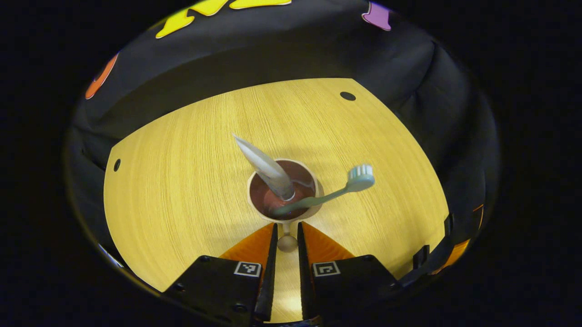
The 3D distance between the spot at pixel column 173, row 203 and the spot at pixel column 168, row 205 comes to 16 mm.
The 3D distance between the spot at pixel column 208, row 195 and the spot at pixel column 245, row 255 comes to 179 mm.
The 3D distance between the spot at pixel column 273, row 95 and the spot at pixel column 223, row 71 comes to 164 mm.
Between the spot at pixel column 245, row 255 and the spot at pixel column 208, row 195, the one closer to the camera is the spot at pixel column 245, row 255.
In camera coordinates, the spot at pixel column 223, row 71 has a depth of 278 mm.
